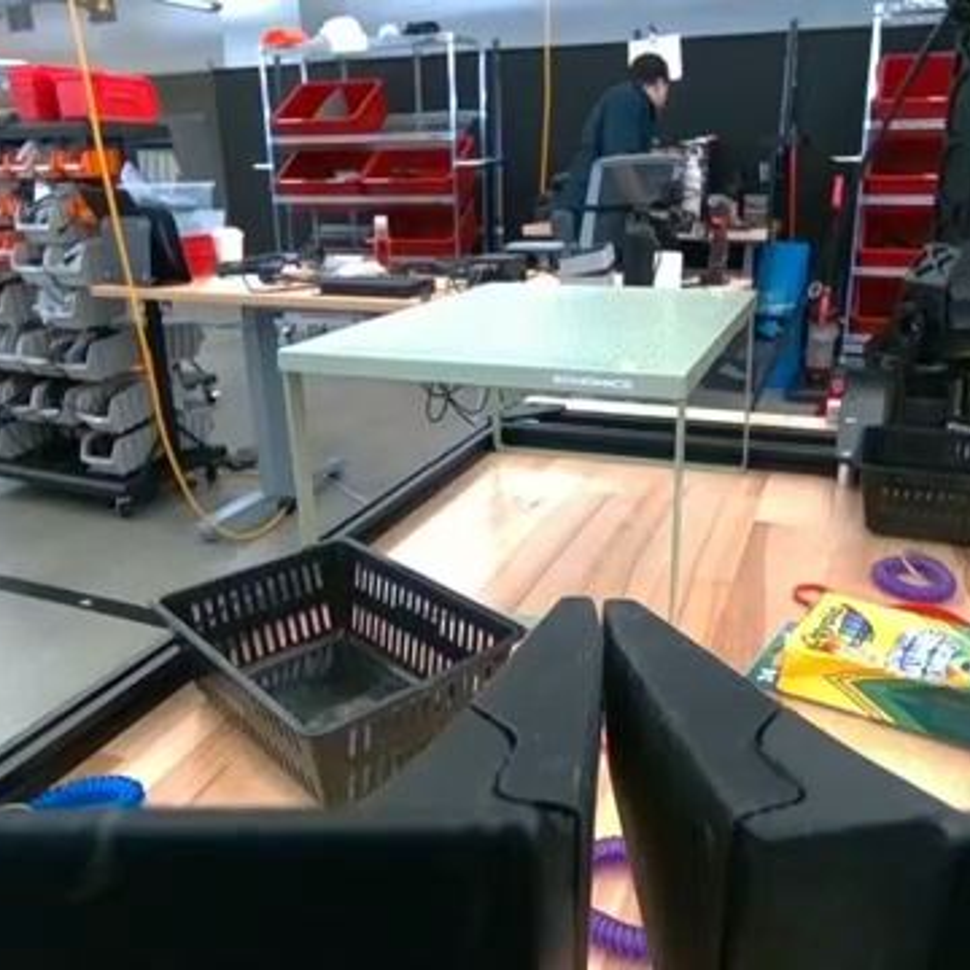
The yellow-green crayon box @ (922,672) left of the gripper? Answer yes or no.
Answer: No.
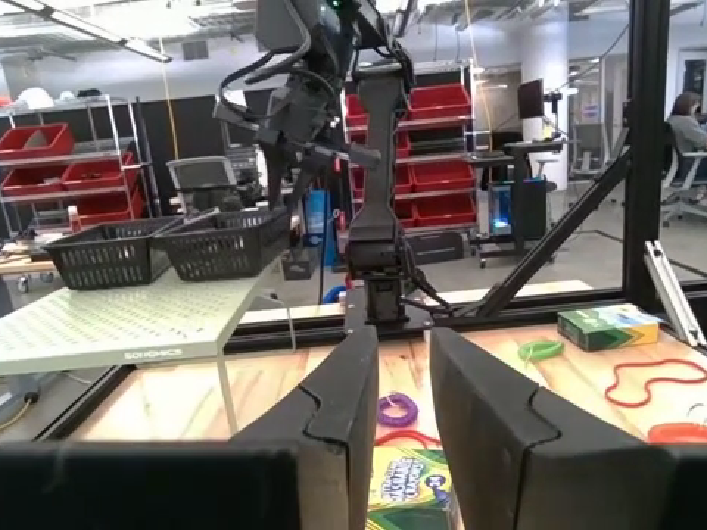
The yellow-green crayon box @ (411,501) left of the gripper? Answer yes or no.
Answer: No.
